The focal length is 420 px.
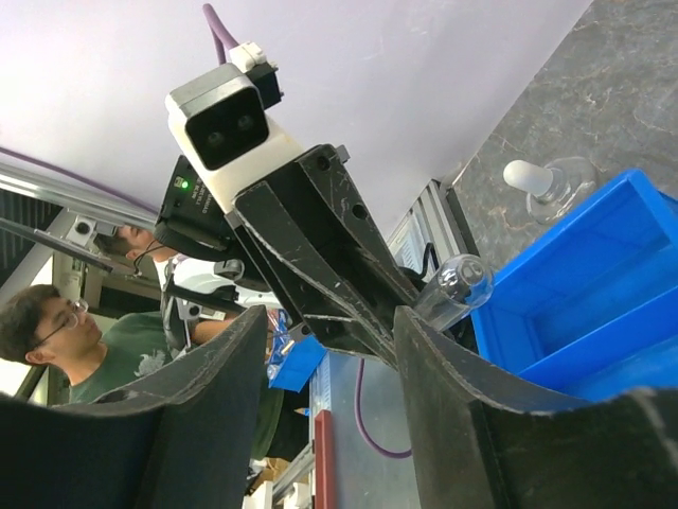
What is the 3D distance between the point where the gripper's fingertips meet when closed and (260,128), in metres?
0.127

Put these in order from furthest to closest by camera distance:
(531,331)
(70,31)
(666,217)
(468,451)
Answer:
1. (70,31)
2. (531,331)
3. (666,217)
4. (468,451)

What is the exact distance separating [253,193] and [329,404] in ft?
2.554

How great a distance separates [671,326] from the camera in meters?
0.315

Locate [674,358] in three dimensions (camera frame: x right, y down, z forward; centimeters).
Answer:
(26.2, 8.0, 31.9)

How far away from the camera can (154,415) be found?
0.054 m

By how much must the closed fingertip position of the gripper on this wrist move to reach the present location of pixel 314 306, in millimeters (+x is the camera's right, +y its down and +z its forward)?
(-11, 8, 85)

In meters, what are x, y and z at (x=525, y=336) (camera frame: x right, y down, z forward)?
(0.198, 0.085, 0.432)

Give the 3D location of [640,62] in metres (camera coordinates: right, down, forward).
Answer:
(0.320, -0.204, 0.433)

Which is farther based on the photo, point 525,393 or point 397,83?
point 397,83

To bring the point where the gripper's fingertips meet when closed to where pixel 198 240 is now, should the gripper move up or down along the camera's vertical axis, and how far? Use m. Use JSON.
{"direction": "up", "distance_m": 0.032}

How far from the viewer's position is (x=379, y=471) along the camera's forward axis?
65.2 cm

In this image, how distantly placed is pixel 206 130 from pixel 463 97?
1.905 feet

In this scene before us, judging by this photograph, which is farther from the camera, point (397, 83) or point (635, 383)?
point (397, 83)

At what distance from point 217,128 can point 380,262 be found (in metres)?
0.107

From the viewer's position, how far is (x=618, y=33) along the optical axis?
474 millimetres

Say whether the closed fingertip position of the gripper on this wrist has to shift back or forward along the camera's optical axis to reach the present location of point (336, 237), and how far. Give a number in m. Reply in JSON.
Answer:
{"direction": "forward", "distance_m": 0.084}

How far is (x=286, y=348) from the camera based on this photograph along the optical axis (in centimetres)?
102.1

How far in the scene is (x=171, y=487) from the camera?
63 mm

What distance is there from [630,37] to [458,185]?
0.298m

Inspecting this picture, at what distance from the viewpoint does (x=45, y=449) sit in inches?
1.50

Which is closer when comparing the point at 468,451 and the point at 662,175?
the point at 468,451

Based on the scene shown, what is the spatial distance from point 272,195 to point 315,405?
0.860 m

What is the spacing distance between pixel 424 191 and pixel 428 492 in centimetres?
73.9

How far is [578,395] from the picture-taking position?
1.252ft

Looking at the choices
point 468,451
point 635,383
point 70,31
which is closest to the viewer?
point 468,451

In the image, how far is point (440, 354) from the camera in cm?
9.4
